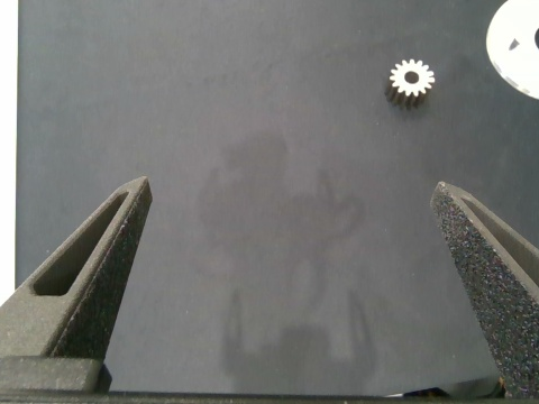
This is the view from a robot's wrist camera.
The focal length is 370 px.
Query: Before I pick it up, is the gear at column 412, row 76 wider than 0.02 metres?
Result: Yes
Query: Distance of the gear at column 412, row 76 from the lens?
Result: 0.371 metres
